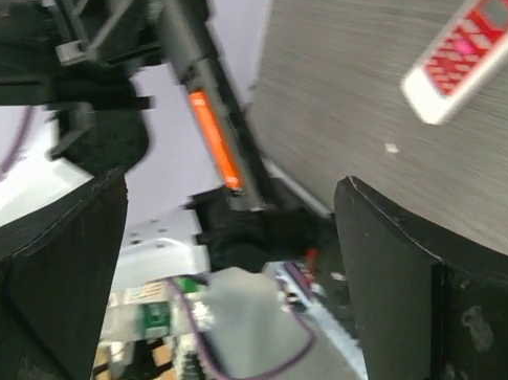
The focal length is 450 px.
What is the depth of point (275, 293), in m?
0.63
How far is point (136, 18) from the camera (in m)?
0.19
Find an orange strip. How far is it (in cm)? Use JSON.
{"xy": [207, 120], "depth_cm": 17.8}
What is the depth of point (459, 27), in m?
0.36
